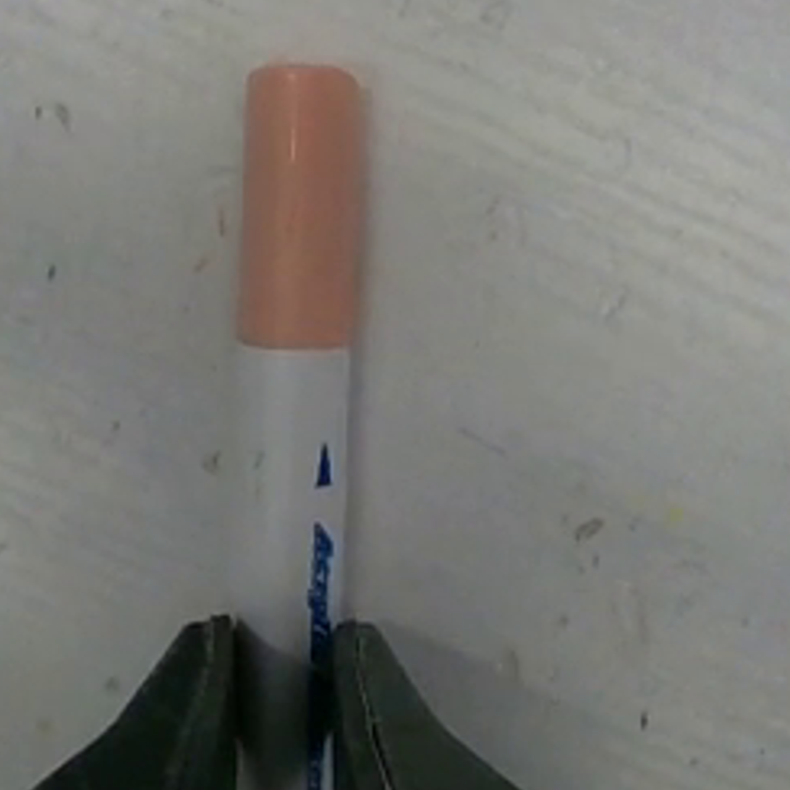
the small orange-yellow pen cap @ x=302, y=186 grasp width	1.3 centimetres
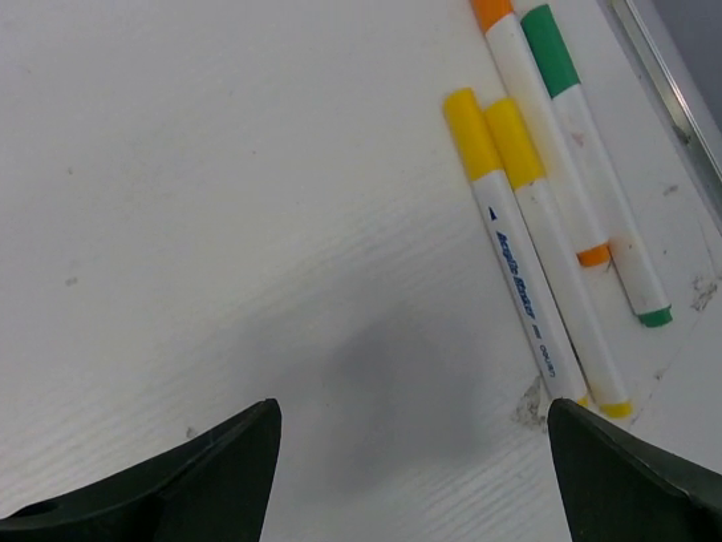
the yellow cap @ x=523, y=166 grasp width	1.2 centimetres
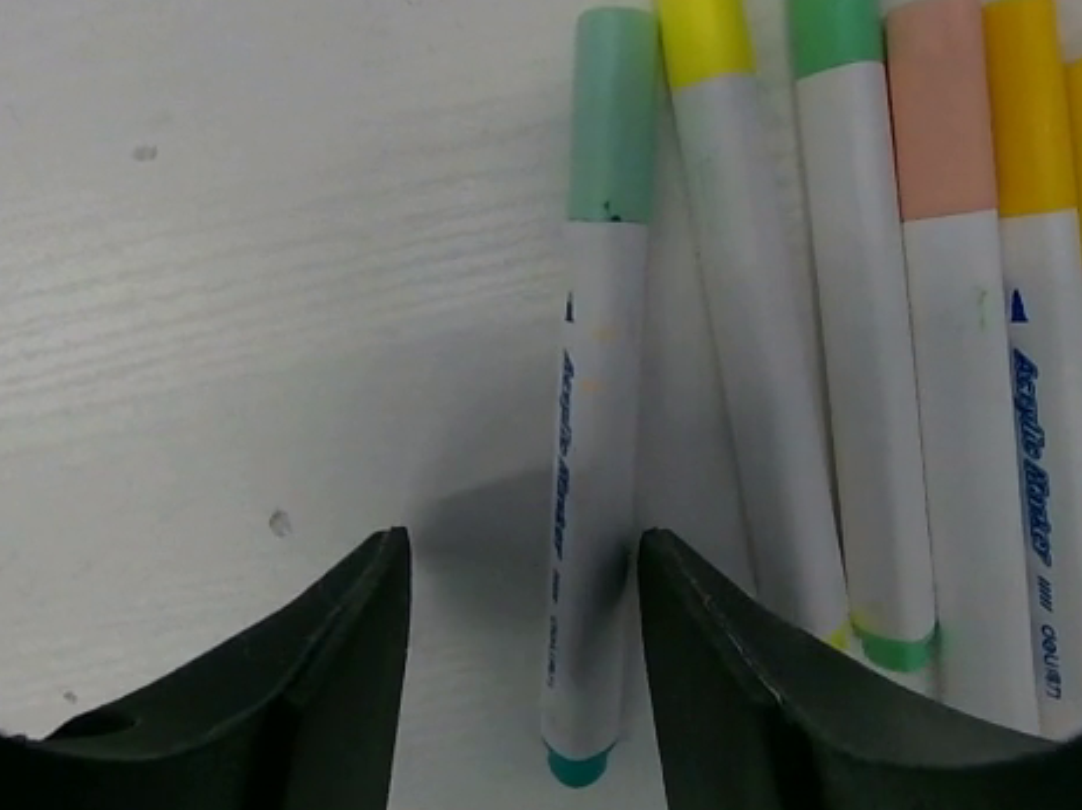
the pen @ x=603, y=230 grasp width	1.3 centimetres
